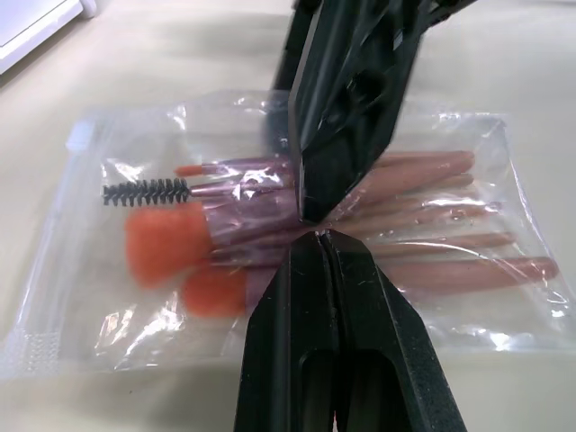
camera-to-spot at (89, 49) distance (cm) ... 19.1
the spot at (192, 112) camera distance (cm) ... 14.0
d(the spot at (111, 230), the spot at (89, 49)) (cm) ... 13.4
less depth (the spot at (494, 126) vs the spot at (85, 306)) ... spot at (85, 306)
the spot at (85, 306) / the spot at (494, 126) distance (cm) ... 15.3
